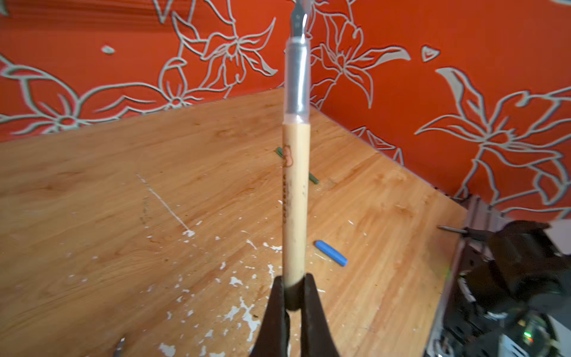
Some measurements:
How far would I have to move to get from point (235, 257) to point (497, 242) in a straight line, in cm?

approximately 39.3 centimeters

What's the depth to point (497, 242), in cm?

approximately 29.5 centimeters

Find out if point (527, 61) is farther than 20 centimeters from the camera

yes

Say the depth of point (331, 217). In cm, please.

approximately 40.7 centimeters

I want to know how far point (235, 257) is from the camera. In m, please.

approximately 0.316 meters

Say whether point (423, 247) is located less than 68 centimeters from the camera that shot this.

yes

